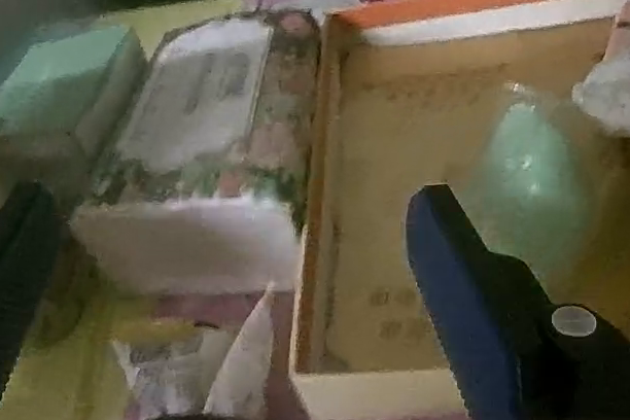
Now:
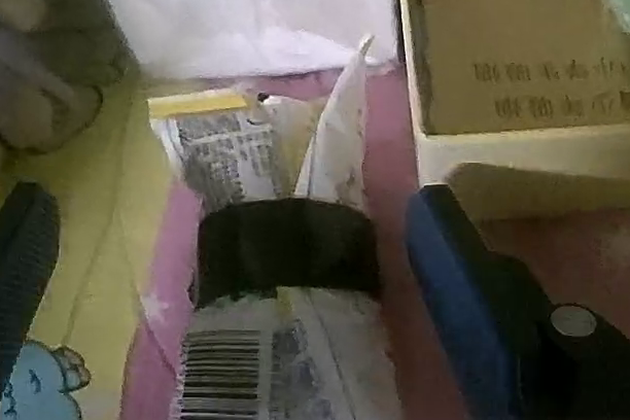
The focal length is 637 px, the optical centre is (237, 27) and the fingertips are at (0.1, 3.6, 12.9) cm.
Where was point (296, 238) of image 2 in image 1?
out of view
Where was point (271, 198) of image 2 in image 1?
[186, 413]
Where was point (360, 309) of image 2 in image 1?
out of view
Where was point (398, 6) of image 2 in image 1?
[299, 259]
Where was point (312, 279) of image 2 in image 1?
out of view
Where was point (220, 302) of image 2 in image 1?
out of view
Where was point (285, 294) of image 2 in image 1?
out of view
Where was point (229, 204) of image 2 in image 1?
[157, 416]
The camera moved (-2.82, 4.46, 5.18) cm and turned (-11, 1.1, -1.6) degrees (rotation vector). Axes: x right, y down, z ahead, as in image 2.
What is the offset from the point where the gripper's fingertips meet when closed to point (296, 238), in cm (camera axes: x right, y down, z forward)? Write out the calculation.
Match in image 1: out of view, so can't triangulate
Depth by eye ≈ 12.1 cm
Right of the camera ≈ 1.2 cm
Down from the camera ≈ 4.2 cm
Offset = (right, down, depth) - fingertips = (1.2, 4.2, 12.1) - (0.1, 3.6, 12.9) = (1.1, 0.6, -0.8) cm
Between the fingers? yes
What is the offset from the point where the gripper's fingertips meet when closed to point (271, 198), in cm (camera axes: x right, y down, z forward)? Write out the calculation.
Match in image 1: (186, 413)
Lens distortion: too large to triangulate
Depth by eye ≈ 12.8 cm
Right of the camera = (x - centre x) · depth / focal length = (271 - 237) · 12.8 / 637 = 0.7 cm
Down from the camera = (y - centre y) · depth / focal length = (198 - 27) · 12.8 / 637 = 3.4 cm
Offset = (right, down, depth) - fingertips = (0.7, 3.4, 12.8) - (0.1, 3.6, 12.9) = (0.6, -0.2, -0.1) cm
Between the fingers? yes
